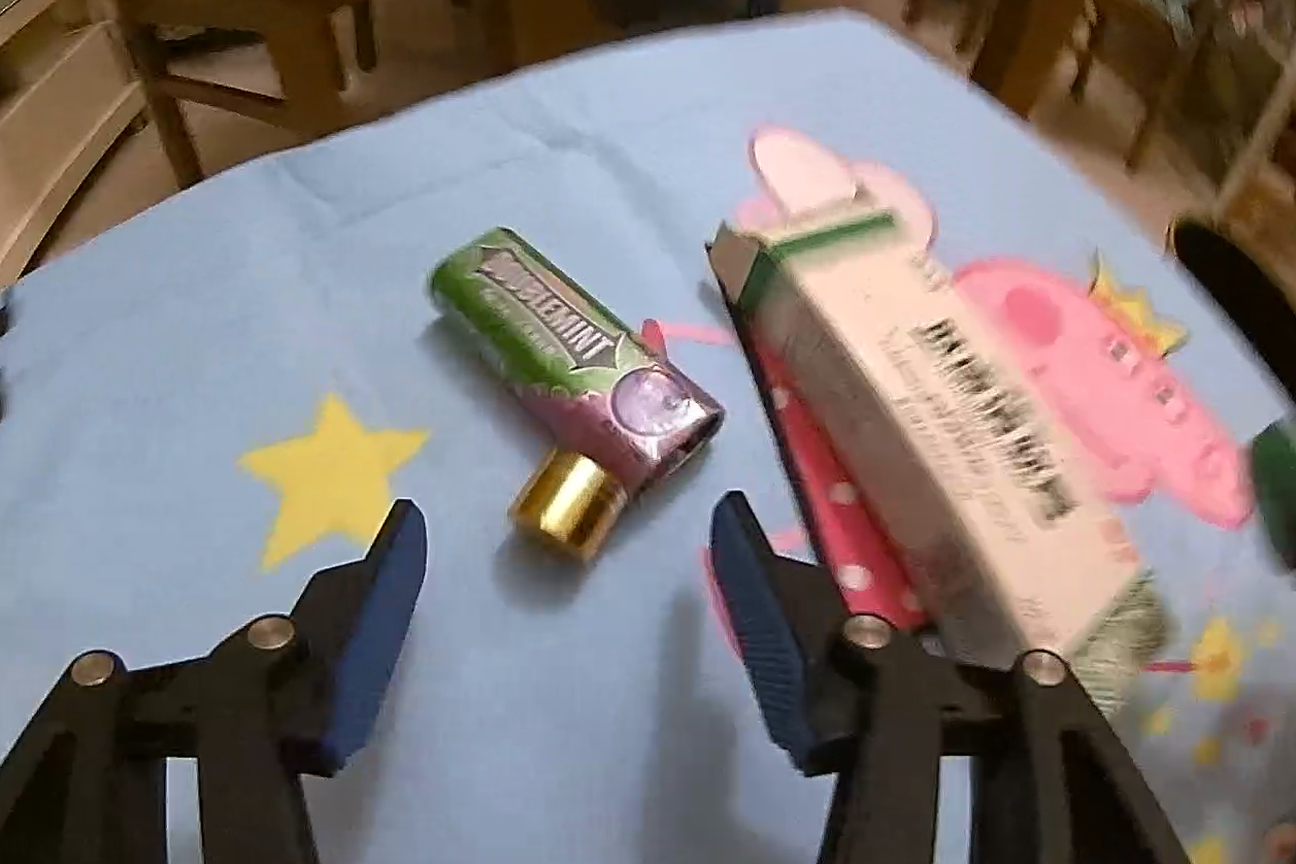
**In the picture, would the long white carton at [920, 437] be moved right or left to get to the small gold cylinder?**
Left

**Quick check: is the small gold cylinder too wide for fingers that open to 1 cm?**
Yes

